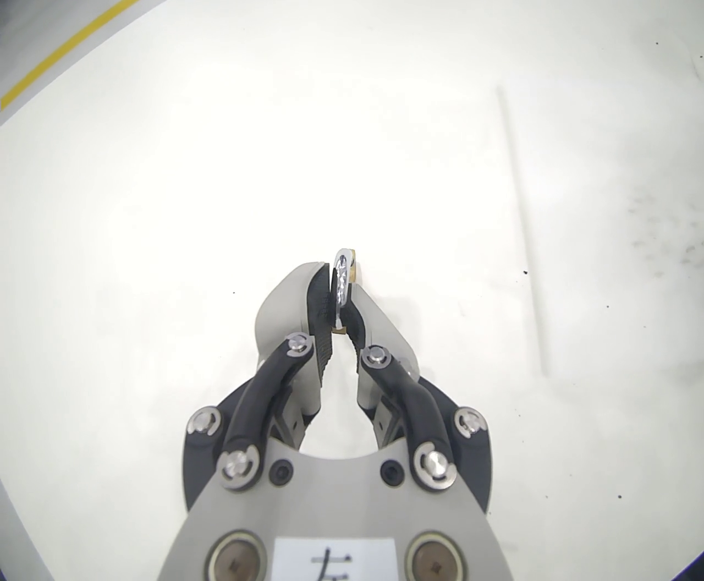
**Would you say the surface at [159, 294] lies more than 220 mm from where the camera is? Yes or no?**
No

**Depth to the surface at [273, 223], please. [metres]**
Roughly 0.171 m

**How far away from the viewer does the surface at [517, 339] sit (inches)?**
Roughly 6.1 in

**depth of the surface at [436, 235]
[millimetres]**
Roughly 164 mm

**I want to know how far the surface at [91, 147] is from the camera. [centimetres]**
Roughly 18.4 cm

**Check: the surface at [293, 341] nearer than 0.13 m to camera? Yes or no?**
Yes

